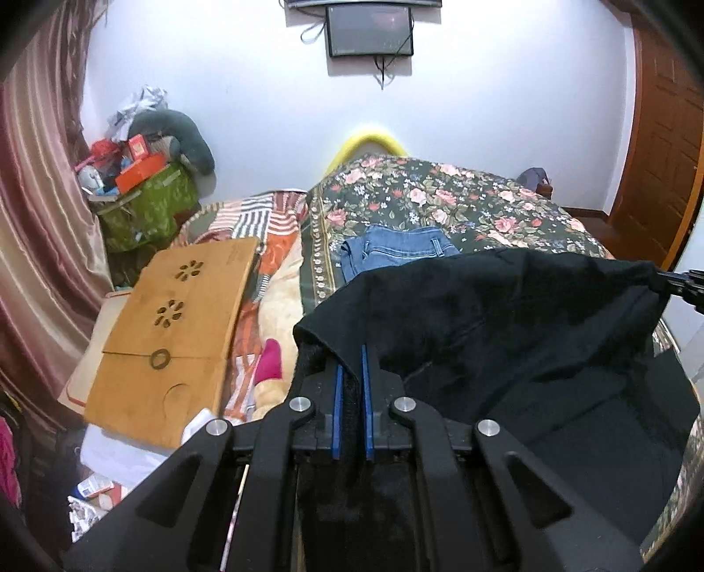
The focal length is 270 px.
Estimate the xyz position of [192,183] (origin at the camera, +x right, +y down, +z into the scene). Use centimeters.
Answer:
(-89.9, -56.7, 124.7)

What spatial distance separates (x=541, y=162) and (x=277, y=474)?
1.999 metres

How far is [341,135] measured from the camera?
125.1 centimetres

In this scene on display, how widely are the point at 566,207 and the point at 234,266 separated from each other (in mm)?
2258

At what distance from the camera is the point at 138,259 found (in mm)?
1164

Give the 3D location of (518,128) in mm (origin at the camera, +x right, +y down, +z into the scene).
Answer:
(996, -938, 1198)

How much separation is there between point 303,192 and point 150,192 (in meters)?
0.755

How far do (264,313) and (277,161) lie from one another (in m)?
1.162

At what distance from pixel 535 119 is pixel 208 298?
6.108 feet

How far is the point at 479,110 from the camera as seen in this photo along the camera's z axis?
1.149m

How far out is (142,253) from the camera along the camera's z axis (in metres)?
1.132

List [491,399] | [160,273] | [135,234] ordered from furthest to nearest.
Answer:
[135,234], [160,273], [491,399]

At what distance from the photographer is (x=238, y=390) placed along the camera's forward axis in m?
0.388

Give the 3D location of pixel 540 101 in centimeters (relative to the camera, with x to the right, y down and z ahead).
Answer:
(113.3, -110.7, 105.1)

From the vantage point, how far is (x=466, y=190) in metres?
0.609

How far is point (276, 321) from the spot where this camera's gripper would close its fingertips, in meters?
0.289

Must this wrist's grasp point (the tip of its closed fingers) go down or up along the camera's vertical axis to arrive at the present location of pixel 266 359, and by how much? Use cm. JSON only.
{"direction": "down", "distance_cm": 6.5}

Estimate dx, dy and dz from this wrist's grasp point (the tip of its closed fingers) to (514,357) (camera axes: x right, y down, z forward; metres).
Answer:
(0.111, 0.015, 0.027)

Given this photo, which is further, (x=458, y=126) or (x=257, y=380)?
(x=458, y=126)

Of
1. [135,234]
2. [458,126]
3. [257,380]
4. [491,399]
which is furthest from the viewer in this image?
[458,126]

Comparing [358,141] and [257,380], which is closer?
[257,380]

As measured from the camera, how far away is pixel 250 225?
766 millimetres

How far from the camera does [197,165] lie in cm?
116.1

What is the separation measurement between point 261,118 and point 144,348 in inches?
48.20

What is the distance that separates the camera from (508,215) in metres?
0.553

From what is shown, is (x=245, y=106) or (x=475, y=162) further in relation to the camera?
(x=475, y=162)

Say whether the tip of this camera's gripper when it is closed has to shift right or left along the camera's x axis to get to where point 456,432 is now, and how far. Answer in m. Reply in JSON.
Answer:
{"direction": "right", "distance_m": 0.029}
